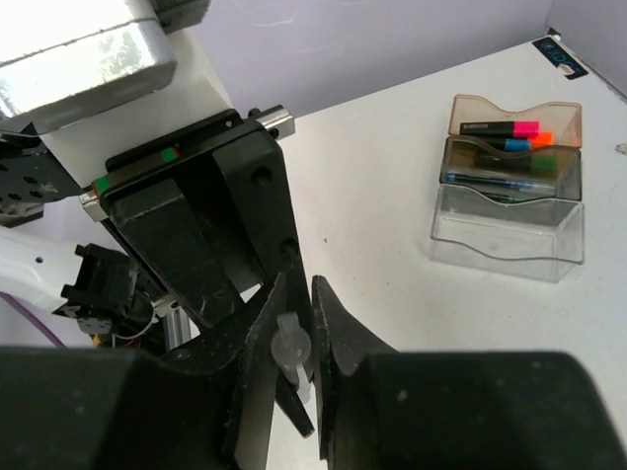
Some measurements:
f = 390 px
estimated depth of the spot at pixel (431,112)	25 inches
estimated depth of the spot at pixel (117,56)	3 inches
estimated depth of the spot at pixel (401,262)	20 inches
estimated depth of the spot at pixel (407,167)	23 inches
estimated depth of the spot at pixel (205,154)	5 inches
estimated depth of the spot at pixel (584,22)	25 inches
